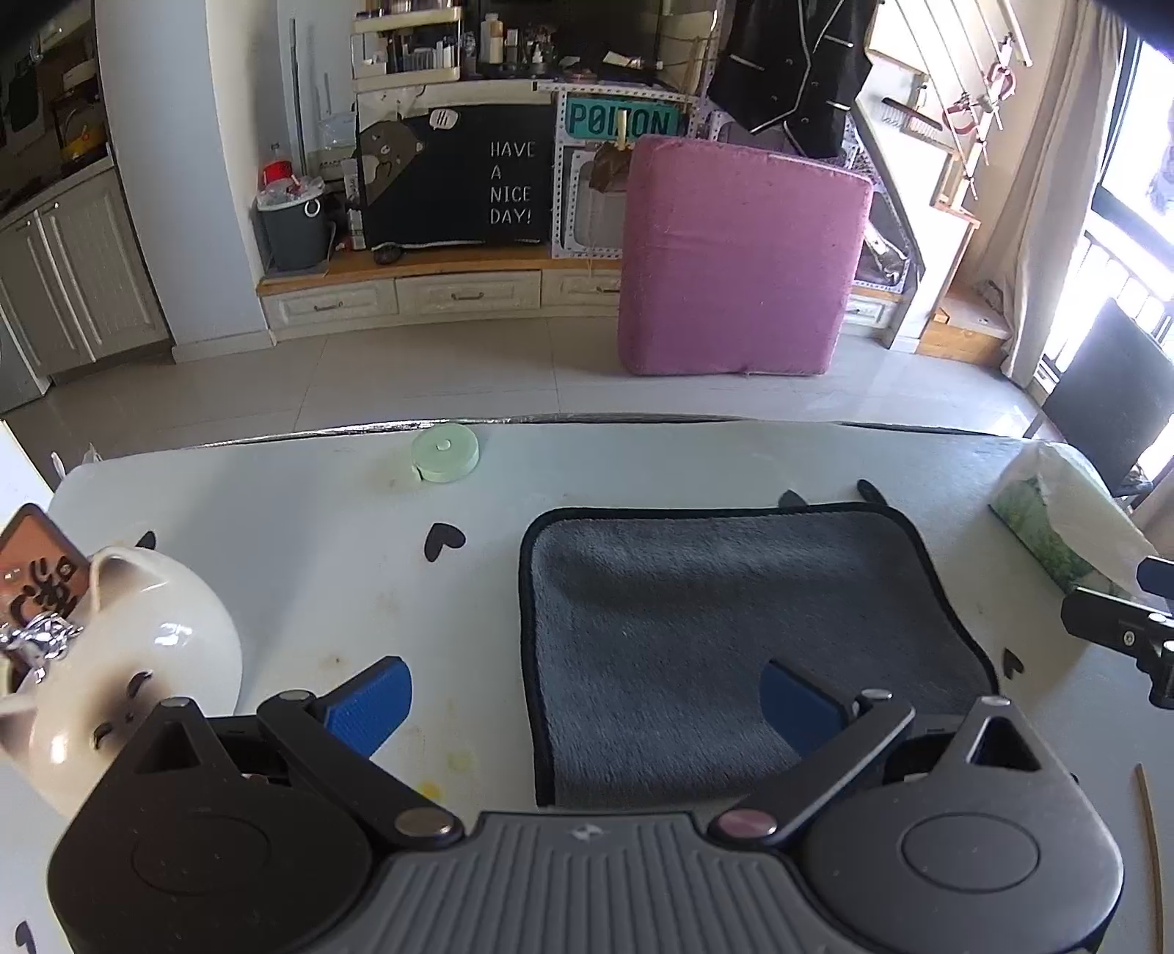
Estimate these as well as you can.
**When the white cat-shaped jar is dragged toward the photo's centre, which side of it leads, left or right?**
Right

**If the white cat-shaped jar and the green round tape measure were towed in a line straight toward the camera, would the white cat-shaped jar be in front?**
Yes

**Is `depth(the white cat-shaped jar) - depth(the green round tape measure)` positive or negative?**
Negative

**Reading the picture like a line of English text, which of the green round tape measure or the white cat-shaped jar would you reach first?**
The white cat-shaped jar

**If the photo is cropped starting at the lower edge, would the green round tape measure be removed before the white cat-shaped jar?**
No

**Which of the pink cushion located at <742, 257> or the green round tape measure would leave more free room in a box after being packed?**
The green round tape measure

